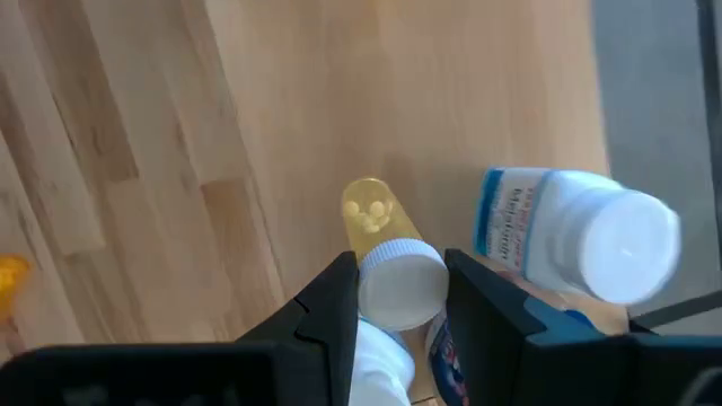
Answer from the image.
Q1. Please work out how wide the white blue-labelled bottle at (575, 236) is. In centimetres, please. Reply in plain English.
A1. Around 4.7 cm across.

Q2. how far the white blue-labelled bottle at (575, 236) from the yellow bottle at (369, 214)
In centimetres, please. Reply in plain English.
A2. Estimated: 7.8 cm.

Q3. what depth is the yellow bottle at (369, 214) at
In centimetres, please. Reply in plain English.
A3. That's 15.7 cm.

